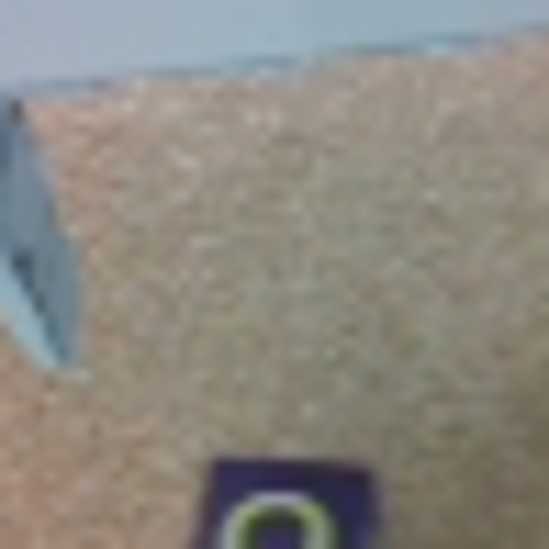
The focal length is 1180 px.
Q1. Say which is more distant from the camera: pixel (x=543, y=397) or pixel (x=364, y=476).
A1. pixel (x=543, y=397)

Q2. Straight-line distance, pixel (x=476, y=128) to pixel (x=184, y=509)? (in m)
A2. 0.152

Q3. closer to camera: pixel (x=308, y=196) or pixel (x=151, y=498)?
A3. pixel (x=151, y=498)

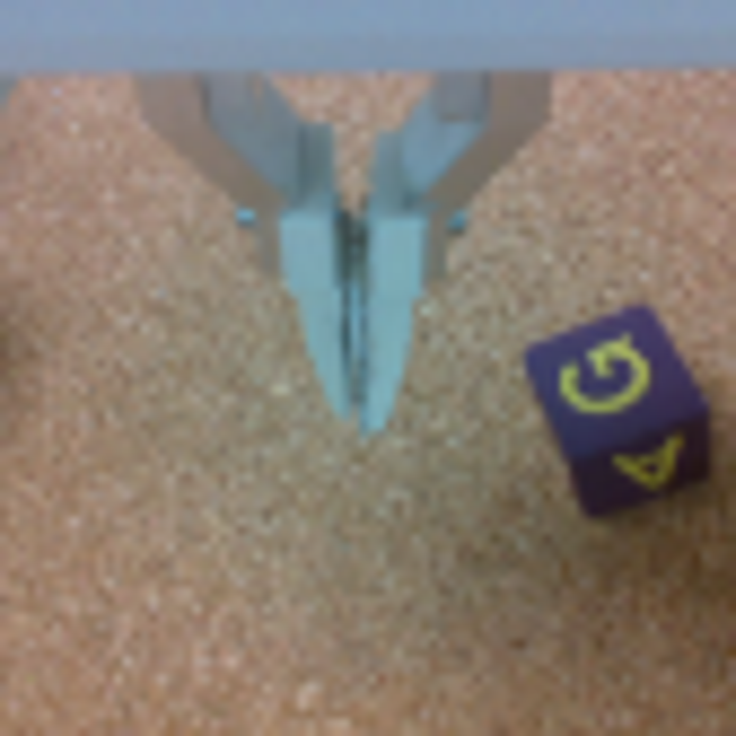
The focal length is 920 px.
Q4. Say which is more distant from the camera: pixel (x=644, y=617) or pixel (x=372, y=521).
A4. pixel (x=372, y=521)

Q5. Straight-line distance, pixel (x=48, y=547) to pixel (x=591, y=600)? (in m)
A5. 0.167

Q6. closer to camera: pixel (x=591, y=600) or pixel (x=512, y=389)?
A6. pixel (x=591, y=600)

